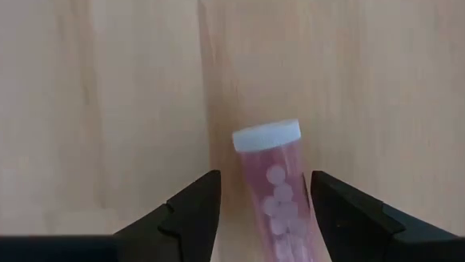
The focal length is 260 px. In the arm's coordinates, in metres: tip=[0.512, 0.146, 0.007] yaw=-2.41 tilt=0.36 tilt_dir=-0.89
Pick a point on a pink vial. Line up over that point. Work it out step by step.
Pink vial: at (275, 210)
Going straight down, the gripper lands at: (271, 179)
Gap right in the picture ≈ 0.001 m
Gap up in the picture ≈ -0.013 m
Picture right, in the arm's axes = (cos(yaw), sin(yaw)) = (cos(-2.41), sin(-2.41)) = (-0.744, -0.668)
Picture up, in the arm's axes = (-sin(yaw), cos(yaw)) = (0.668, -0.744)
Move = gap right × picture right + gap up × picture up = 0.001 × (-0.744, -0.668) + (-0.013) × (0.668, -0.744) = (-0.009, 0.009) m
Goal = tip + move = (0.512, 0.146) + (-0.009, 0.009) = (0.503, 0.155) m
Distance to move = √((-0.009)² + 0.009²) = 0.013 m
Lined up before the move (within 0.02 m)? 0.013 < 0.02, so yes
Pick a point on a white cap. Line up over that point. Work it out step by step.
White cap: at (266, 135)
Going straight down, the gripper lands at: (271, 179)
Gap right in the picture ≈ -0.002 m
Gap up in the picture ≈ 0.018 m
Picture right, in the arm's axes = (cos(yaw), sin(yaw)) = (cos(-2.41), sin(-2.41)) = (-0.744, -0.668)
Picture up, in the arm's axes = (-sin(yaw), cos(yaw)) = (0.668, -0.744)
Move = gap right × picture right + gap up × picture up = -0.002 × (-0.744, -0.668) + 0.018 × (0.668, -0.744) = (0.014, -0.012) m
Goal = tip + move = (0.512, 0.146) + (0.014, -0.012) = (0.526, 0.134) m
Distance to move = √(0.014² + (-0.012)²) = 0.018 m
Lined up before the move (within 0.02 m)? 0.018 < 0.02, so yes
